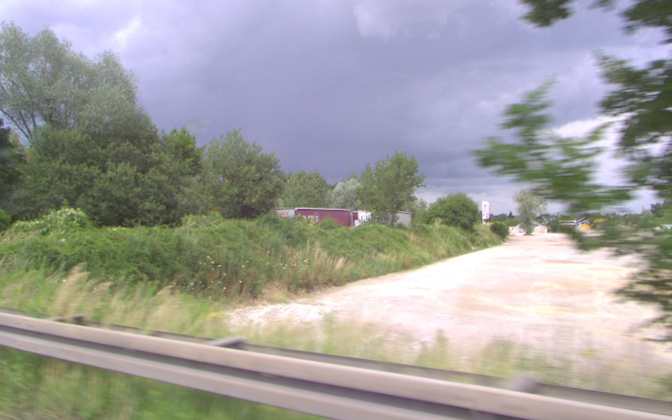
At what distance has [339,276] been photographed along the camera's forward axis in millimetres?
30349

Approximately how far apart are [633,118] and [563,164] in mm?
3460

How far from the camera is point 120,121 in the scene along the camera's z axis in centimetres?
3063

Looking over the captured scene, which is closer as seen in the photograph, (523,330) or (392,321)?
(523,330)

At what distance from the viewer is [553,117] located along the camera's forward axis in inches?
163

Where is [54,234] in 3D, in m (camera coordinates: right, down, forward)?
(-9.91, 0.83, 17.58)

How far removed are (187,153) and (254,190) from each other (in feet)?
29.2

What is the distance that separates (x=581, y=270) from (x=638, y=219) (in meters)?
36.9

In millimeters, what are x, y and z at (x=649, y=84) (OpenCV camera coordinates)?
(2930, -1125, 4896)

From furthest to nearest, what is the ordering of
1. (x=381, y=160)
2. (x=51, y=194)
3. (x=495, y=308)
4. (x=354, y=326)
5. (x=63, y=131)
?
(x=381, y=160)
(x=63, y=131)
(x=51, y=194)
(x=495, y=308)
(x=354, y=326)

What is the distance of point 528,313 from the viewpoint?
19725 mm

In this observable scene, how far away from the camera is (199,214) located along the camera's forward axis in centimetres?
3301

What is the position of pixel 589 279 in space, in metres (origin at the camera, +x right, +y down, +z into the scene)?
(15.33, 4.07, 31.22)

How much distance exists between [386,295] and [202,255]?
9.27 metres

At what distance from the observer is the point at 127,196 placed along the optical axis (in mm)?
28842

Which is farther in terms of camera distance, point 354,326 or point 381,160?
point 381,160

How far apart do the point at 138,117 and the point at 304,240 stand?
14106 millimetres

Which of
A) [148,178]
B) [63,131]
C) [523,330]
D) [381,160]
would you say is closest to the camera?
[523,330]

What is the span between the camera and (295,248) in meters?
30.3

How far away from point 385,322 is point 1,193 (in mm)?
24810

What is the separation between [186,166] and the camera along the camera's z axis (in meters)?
37.0

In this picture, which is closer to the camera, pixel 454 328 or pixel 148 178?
pixel 454 328

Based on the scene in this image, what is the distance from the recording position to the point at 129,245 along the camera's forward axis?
59.1ft
